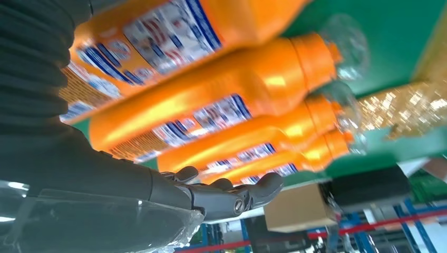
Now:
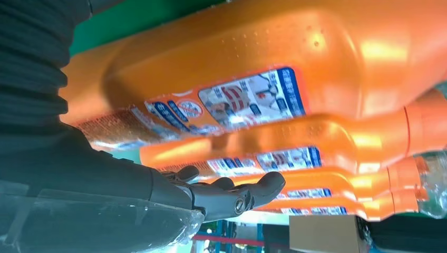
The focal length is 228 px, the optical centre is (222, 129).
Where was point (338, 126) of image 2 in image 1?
[257, 70]
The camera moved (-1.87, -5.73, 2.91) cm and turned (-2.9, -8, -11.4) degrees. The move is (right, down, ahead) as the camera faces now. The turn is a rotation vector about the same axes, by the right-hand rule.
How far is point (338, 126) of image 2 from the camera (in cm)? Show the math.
In image 1: (257, 70)
Lens distortion: small
With the camera's turn undone = (257, 70) rotated by (2.9, 8, 11.4) degrees = (304, 67)
Shift in y = 67 - 126 = -59 px
Pixels from centre = 67 - 129 = -62 px
Depth = (focal length * move down - pixels from centre * move ahead) / shift = (228 * (-5.73) - (-62) * 2.91) / (-59) = (-1306.44 - (-180.42)) / (-59) = -1126.02 / (-59) = 19.1 cm
